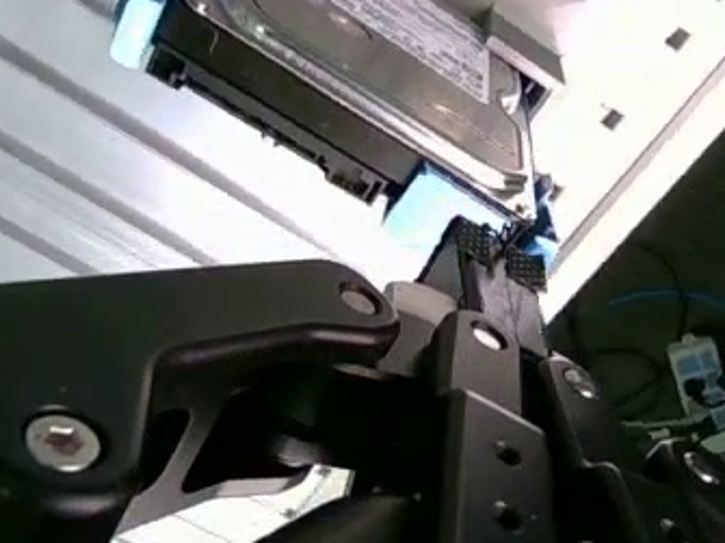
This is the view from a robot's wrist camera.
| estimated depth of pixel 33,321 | 84 mm. |
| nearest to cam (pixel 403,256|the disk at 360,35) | The disk at 360,35. |
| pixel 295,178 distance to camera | 385 mm. |
